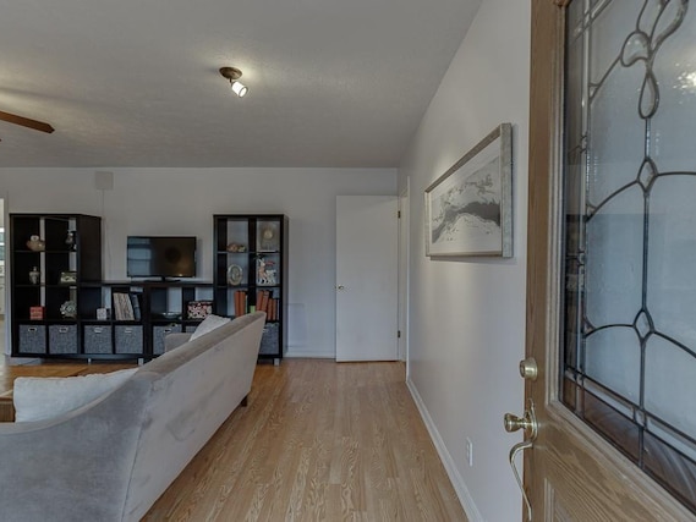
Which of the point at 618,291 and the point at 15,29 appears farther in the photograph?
the point at 15,29

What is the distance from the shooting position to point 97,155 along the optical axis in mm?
4433

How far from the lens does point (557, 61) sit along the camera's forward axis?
805 millimetres

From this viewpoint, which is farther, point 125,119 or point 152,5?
point 125,119

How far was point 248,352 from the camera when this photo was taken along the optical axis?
3038mm

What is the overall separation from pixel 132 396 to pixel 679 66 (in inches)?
67.1

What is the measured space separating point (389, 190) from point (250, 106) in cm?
242

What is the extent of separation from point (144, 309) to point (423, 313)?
3305 millimetres

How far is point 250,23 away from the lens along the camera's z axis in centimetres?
195

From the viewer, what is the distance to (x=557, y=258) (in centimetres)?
81

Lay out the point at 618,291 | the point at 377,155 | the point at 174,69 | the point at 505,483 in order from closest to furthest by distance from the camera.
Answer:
the point at 618,291
the point at 505,483
the point at 174,69
the point at 377,155

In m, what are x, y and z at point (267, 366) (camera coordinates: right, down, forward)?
(-0.94, 1.22, 4.64)

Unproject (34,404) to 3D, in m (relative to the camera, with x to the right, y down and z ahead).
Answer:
(-1.19, 0.54, 1.50)

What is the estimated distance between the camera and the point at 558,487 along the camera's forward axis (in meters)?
0.75

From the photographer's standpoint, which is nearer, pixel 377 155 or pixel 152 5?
pixel 152 5

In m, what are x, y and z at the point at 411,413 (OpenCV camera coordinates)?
(0.51, 1.23, 3.23)

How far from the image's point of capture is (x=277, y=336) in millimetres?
4689

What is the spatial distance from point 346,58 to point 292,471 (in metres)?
2.42

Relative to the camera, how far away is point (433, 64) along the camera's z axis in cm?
236

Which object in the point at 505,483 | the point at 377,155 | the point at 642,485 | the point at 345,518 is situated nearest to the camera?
the point at 642,485

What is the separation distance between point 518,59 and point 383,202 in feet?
11.1

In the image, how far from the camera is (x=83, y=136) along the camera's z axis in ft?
12.2

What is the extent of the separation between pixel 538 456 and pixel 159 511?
194cm
